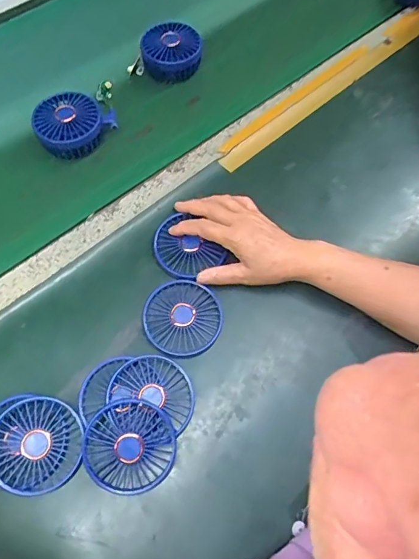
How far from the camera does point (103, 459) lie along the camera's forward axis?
1.384ft

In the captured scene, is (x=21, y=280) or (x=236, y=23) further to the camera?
(x=236, y=23)

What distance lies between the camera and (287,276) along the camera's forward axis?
483 mm

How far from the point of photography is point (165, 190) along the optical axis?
554mm

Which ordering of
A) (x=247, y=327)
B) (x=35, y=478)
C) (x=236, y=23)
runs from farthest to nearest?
1. (x=236, y=23)
2. (x=247, y=327)
3. (x=35, y=478)

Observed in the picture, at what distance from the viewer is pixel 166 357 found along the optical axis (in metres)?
0.468

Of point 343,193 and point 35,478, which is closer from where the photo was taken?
point 35,478

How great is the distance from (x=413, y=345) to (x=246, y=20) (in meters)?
1.099

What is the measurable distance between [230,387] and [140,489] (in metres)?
0.132

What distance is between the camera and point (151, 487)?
1.363 feet

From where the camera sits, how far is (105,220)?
53.1 cm

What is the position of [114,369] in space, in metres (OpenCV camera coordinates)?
(-0.100, 0.095, 0.458)

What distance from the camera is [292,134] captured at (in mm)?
616

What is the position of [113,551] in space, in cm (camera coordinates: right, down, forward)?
(-9.0, 25.6, 41.0)

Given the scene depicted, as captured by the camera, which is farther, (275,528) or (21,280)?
(21,280)

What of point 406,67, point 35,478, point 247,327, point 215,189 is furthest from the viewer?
point 406,67

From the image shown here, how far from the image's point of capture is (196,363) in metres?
0.471

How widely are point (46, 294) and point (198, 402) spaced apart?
0.206 m

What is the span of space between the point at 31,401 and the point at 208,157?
36.1cm

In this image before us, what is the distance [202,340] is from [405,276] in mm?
228

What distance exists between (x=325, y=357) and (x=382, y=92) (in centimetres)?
42.6

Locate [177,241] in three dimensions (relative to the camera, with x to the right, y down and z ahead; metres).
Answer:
(-0.038, -0.045, 0.515)

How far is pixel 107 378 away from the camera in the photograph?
0.452 meters
